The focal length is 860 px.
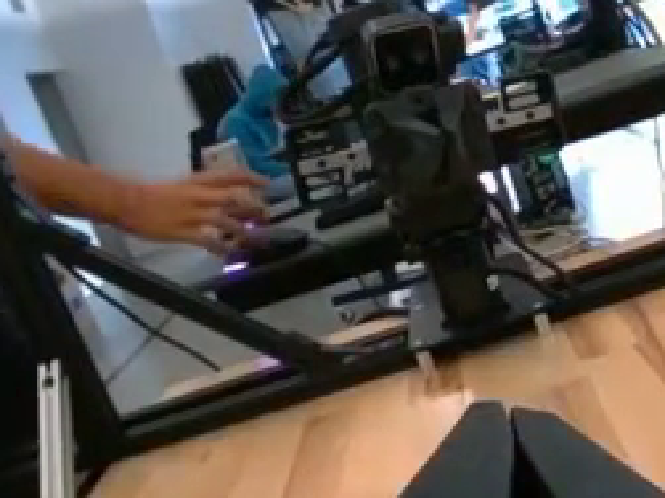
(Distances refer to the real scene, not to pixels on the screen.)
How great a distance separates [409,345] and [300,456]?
0.158 meters

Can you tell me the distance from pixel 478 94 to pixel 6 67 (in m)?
4.954

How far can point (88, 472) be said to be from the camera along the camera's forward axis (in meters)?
0.805

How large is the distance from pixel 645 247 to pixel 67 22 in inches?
194.24

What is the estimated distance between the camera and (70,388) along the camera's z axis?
801mm

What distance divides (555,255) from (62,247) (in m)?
0.466

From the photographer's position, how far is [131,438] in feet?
2.676

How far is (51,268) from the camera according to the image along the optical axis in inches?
31.17

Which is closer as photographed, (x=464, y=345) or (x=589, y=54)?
(x=464, y=345)

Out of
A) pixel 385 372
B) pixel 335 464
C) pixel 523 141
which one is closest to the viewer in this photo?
pixel 523 141

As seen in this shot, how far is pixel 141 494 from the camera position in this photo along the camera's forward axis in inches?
28.14

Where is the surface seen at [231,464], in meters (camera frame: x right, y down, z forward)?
(-0.080, 0.176, 0.707)

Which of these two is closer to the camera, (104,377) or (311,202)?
(311,202)

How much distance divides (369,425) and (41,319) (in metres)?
0.312

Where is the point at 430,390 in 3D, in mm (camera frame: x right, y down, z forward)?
(82, 117, 699)

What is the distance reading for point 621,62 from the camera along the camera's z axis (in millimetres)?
1263

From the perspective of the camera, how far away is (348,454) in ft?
2.097

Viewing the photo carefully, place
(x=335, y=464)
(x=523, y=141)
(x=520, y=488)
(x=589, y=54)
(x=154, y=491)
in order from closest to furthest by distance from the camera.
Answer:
1. (x=520, y=488)
2. (x=523, y=141)
3. (x=335, y=464)
4. (x=154, y=491)
5. (x=589, y=54)

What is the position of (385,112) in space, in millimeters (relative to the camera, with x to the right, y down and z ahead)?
(35, -85, 546)

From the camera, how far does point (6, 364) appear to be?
0.882m

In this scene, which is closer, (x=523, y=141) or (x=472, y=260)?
(x=523, y=141)

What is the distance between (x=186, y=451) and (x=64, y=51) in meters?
4.839

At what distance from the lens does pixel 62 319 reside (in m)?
0.791
